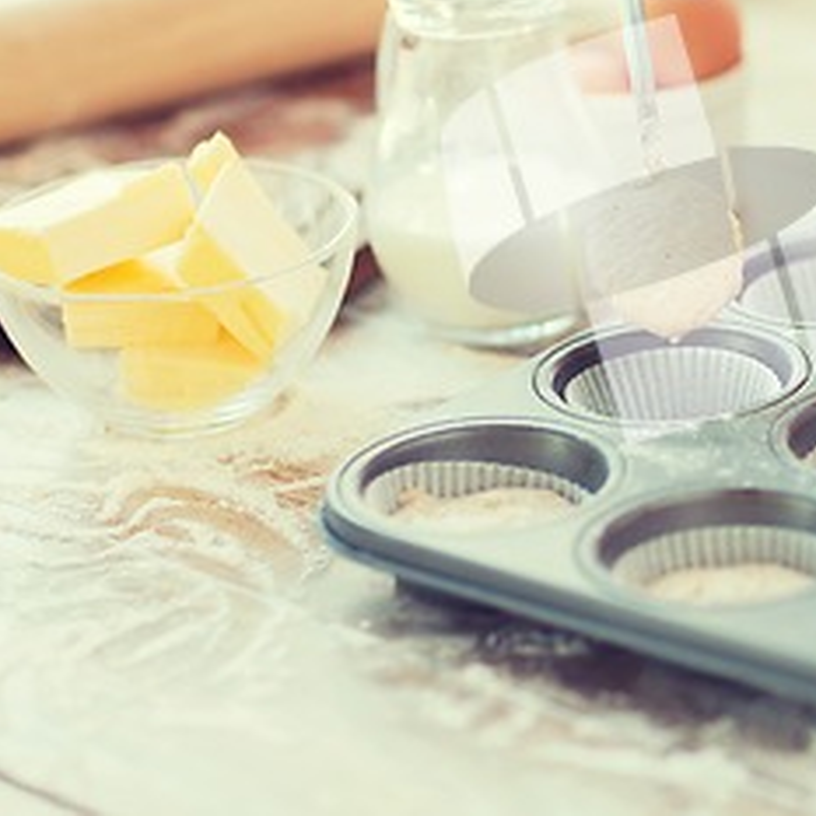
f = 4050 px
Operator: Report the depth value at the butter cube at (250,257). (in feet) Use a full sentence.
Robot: The butter cube at (250,257) has a depth from the camera of 4.0 ft.
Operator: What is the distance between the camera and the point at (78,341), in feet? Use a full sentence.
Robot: From the viewpoint of this photo, the point at (78,341) is 4.0 ft away.
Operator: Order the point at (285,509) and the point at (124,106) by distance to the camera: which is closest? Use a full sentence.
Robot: Of the point at (285,509) and the point at (124,106), nearest the camera position is the point at (285,509).
